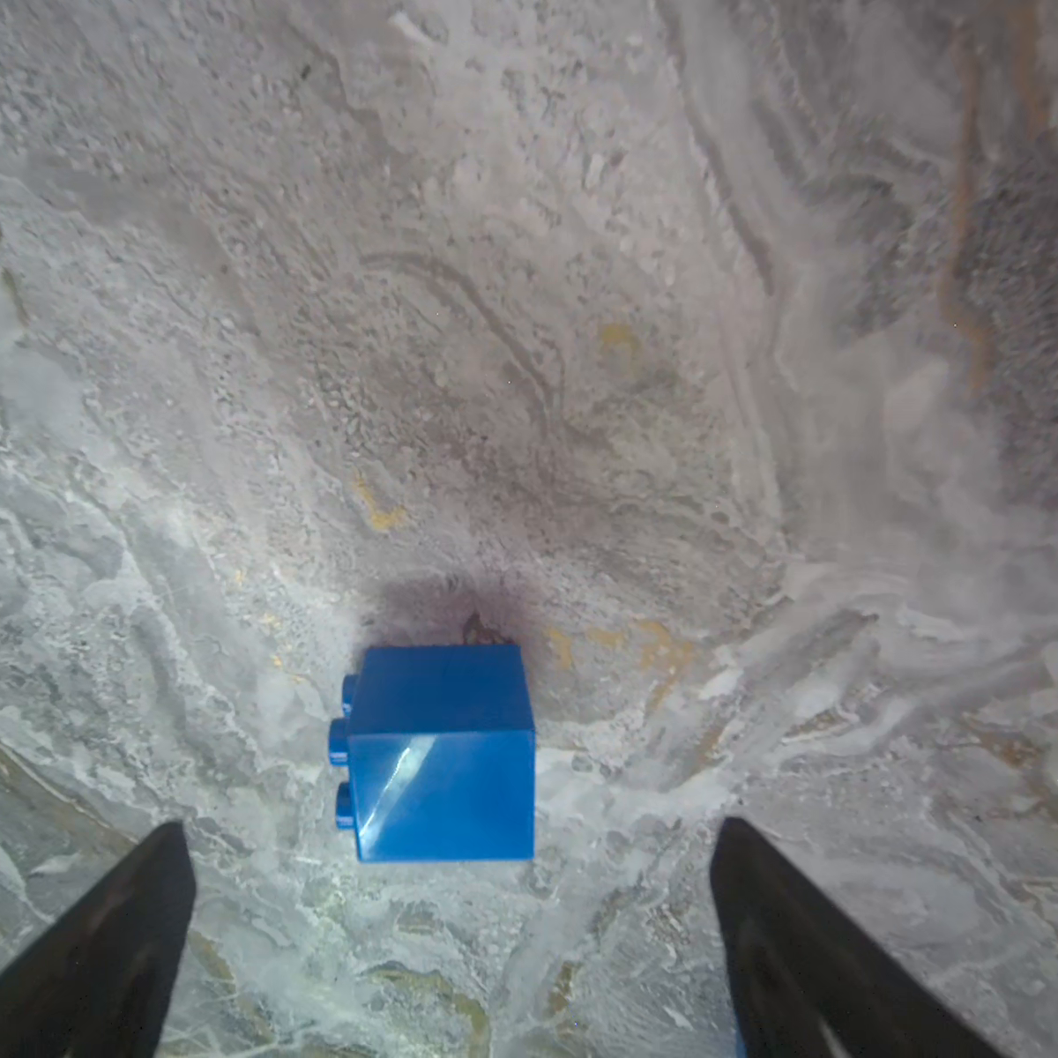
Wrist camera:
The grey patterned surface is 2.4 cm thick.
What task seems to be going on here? Picking up a toy brick
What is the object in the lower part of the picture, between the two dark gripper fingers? A blue toy brick
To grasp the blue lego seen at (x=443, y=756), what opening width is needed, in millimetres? 43
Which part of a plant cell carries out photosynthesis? The chloroplast
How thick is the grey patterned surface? The surface is 2.4 cm thick.
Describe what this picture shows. A blue toy brick with studs on its left side sits on a grey, marble-patterned surface, with two dark gripper fingers at the bottom corners.
